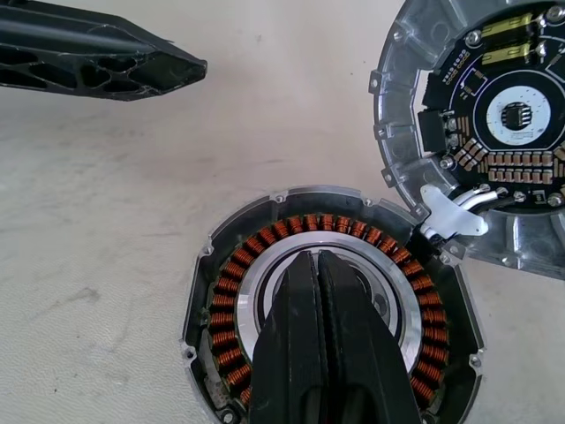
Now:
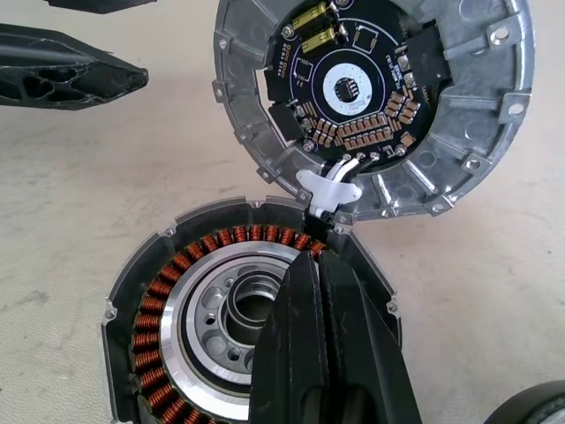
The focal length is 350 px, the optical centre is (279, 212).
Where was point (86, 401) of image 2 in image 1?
[141, 410]
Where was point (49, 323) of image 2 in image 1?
[101, 324]
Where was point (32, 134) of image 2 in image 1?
[77, 121]
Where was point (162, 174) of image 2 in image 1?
[212, 171]
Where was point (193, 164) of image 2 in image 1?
[243, 163]
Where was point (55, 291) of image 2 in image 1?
[106, 290]
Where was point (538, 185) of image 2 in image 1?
out of view
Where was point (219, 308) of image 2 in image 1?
hidden
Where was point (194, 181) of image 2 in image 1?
[245, 181]
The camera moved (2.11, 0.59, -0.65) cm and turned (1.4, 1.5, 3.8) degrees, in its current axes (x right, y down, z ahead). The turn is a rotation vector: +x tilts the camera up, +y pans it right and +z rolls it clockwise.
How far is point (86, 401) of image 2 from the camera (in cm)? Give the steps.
Same point in image 1: (141, 410)
Lens distortion: small
Corrected for the turn = (141, 410) rotated by (-1.4, -1.5, -3.8) degrees = (142, 433)
Disparity in x = 142 − 86 = 56 px
Pixels from centre = 142 − 279 = -137 px
Depth = (focal length × move right − pixels from centre × move ahead) ÷ disparity = (350 × 2.11 − (-137) × (-0.65)) ÷ 56 = (738.5 − 89.05) ÷ 56 = 649.45 ÷ 56 = 11.6 cm
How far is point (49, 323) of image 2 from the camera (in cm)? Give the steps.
Same point in image 1: (101, 324)
Lens distortion: small
Corrected for the turn = (101, 324) rotated by (-1.4, -1.5, -3.8) degrees = (96, 347)
Disparity in x = 96 − 49 = 47 px
Pixels from centre = 96 − 279 = -183 px
Depth = (focal length × move right − pixels from centre × move ahead) ÷ disparity = (350 × 2.11 − (-183) × (-0.65)) ÷ 47 = (738.5 − 118.95) ÷ 47 = 619.55 ÷ 47 = 13.2 cm
